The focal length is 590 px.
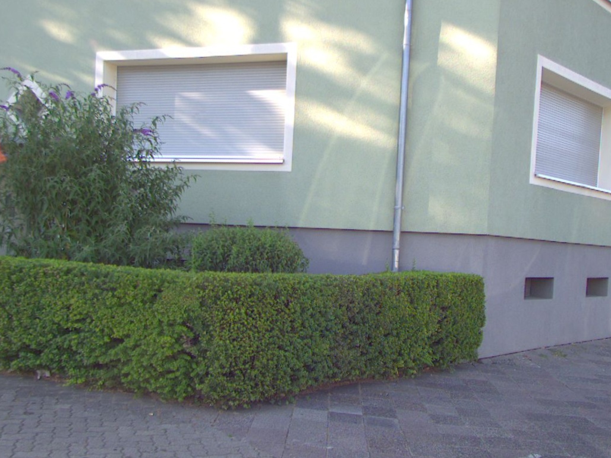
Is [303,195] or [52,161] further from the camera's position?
[303,195]

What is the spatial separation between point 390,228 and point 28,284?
4.70 m

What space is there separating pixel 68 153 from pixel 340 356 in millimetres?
3375

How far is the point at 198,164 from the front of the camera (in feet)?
28.4

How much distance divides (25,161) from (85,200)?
0.74 metres

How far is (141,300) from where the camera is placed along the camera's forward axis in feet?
15.8

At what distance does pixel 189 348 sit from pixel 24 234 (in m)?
3.17

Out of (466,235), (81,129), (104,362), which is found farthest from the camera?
(466,235)

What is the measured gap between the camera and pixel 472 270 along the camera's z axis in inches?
289

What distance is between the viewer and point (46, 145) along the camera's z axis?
6005 mm

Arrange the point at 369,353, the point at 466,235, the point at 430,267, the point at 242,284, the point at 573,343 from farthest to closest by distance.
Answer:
the point at 573,343 → the point at 466,235 → the point at 430,267 → the point at 369,353 → the point at 242,284

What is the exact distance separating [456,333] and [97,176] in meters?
4.38

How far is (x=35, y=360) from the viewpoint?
5.11m

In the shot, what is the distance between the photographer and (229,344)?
15.5 ft

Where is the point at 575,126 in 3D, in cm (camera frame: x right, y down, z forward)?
(440, -159, 996)

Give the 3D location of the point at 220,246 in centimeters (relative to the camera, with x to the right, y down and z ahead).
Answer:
(-91, 19, 622)

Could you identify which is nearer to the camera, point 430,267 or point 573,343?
point 430,267

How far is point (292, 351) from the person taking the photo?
508 centimetres

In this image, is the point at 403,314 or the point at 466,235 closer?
the point at 403,314

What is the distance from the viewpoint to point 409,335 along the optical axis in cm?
636

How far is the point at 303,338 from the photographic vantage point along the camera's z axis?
17.1 feet

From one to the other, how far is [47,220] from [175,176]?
2.52 m

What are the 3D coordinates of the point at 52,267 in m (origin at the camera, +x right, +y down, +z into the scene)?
(-2.23, 0.33, 5.09)
